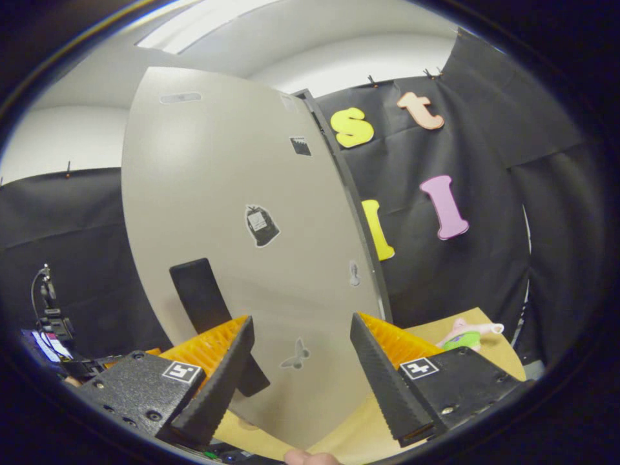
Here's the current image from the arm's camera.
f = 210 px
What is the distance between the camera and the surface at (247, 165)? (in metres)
0.23 m

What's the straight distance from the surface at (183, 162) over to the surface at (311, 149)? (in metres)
0.25 m

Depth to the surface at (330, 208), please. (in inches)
14 in

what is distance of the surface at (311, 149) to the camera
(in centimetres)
36 cm

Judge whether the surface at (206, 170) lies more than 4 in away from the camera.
Yes

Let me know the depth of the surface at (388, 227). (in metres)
0.82 m

